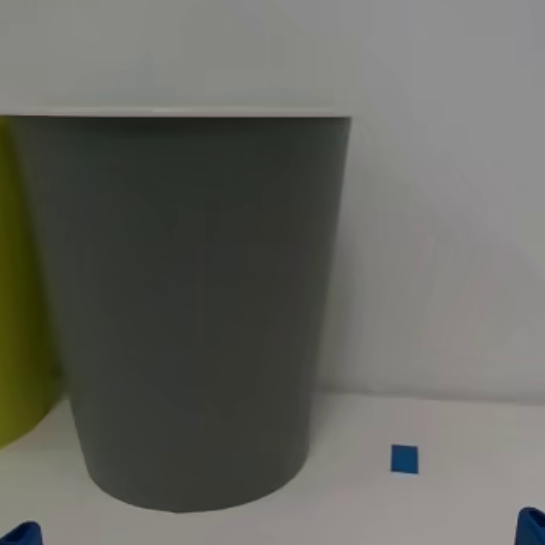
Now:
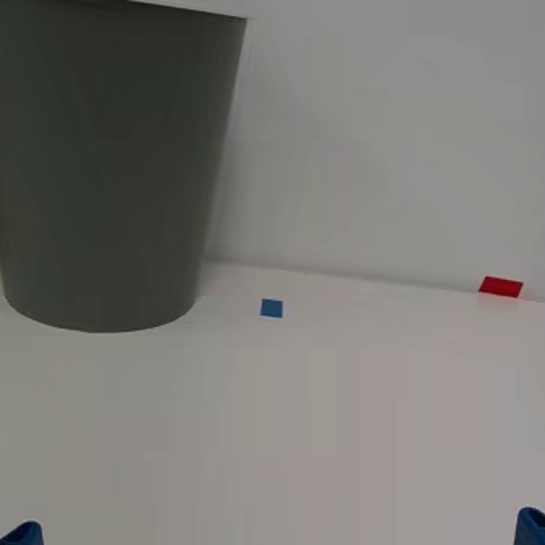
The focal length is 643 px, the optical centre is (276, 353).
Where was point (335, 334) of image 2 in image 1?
[493, 494]
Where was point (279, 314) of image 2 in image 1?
[413, 468]
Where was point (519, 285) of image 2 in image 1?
out of view
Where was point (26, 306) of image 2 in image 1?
[105, 479]
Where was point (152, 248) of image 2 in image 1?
[248, 405]
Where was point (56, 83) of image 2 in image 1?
[117, 223]
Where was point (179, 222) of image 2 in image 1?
[281, 369]
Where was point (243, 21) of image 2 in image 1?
[346, 121]
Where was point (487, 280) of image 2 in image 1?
out of view
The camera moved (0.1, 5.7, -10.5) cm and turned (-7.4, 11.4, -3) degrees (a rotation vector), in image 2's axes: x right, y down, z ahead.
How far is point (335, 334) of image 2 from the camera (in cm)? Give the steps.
In image 1: (493, 494)
Lens distortion: small
Without the rotation = (493, 494) rotated by (7.4, -11.4, 3) degrees = (350, 412)
Disparity in y = 412 − 334 = 78 px
Pixels from centre = 412 − 353 = 59 px
Depth = (focal length × move down − pixels from centre × move ahead) / disparity = (643 × 5.7 − 59 × (-10.5)) / 78 = (3665.1 − (-619.5)) / 78 = 4284.6 / 78 = 54.9 cm
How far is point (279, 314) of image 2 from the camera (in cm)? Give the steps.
In image 1: (413, 468)
Lens distortion: small
Without the rotation = (413, 468) rotated by (7.4, -11.4, 3) degrees = (278, 385)
Disparity in y = 385 − 314 = 71 px
Pixels from centre = 385 − 353 = 32 px
Depth = (focal length × move down − pixels from centre × move ahead) / disparity = (643 × 5.7 − 32 × (-10.5)) / 71 = (3665.1 − (-336)) / 71 = 4001.1 / 71 = 56.4 cm
